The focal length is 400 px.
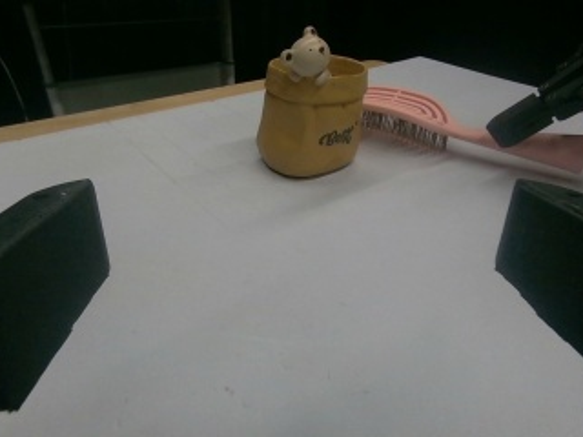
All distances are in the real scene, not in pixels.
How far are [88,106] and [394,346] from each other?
1.702 metres

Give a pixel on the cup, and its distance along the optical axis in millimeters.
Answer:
(312, 115), 284 millimeters

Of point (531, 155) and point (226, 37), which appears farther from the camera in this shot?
point (226, 37)

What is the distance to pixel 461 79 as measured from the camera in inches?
22.87

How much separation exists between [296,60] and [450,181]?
16.0 centimetres

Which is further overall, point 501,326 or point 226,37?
point 226,37

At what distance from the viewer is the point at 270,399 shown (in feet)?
0.524

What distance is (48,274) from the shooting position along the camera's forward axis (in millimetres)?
68

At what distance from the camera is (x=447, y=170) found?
339 mm

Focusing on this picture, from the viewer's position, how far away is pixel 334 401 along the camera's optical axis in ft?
0.526

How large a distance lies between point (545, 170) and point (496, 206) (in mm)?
94

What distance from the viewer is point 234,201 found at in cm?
28.2

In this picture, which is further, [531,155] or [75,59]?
[75,59]

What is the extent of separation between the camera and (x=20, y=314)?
0.201 feet

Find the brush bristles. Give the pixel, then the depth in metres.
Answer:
(403, 130), 0.384 metres

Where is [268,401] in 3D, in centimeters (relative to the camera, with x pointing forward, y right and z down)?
(15.9, -0.9, 7.4)

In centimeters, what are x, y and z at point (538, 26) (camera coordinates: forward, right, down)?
(108.2, 67.0, -52.3)

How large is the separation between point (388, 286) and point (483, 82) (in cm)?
48.0

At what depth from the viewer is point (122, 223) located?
0.255 m
